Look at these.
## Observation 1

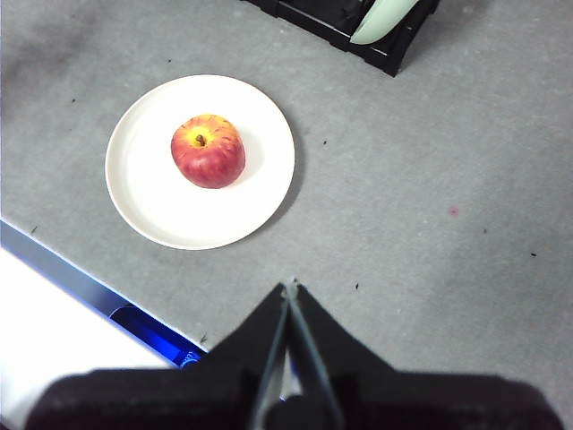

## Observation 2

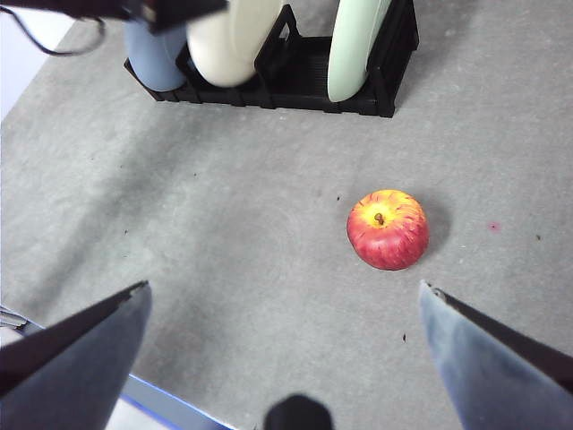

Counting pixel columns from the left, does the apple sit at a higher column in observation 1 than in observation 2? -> no
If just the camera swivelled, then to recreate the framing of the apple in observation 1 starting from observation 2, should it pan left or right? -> right
